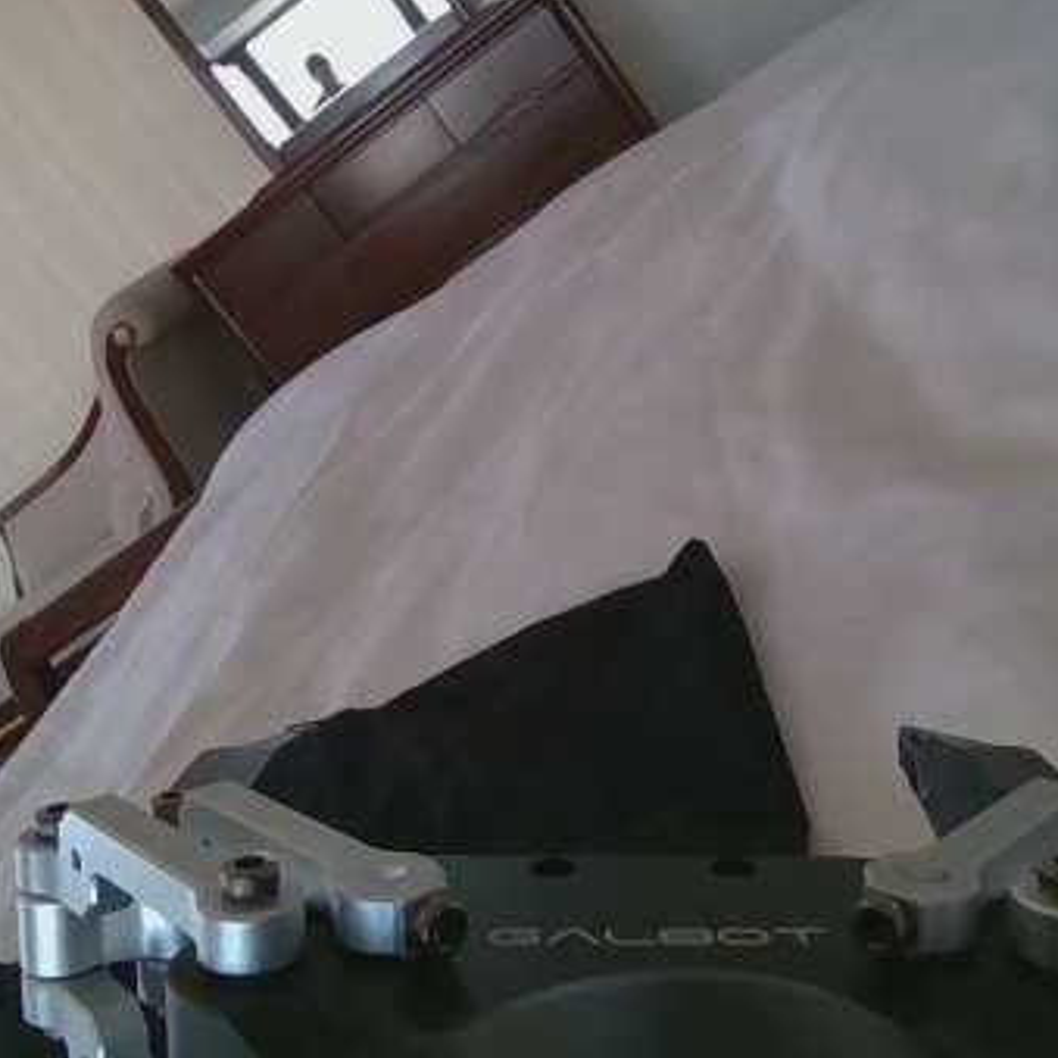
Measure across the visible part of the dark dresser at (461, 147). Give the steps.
Physical span: about 111.4 cm
Edges: (227, 317), (601, 46)
Apparent span = sqrt((601 - 227)^2 + (317 - 46)^2) = 462 px
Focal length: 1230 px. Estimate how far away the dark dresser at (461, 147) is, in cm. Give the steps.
Distance from the camera = focal length * physical span / apparent span = 1230 * 111.4 / 462 = 296.6 cm
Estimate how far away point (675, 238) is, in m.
0.817
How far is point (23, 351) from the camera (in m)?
3.596
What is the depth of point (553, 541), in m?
0.505
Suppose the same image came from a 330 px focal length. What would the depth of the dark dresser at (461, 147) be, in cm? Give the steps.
Distance from the camera = focal length * physical span / apparent span = 330 * 111.4 / 462 = 79.6 cm
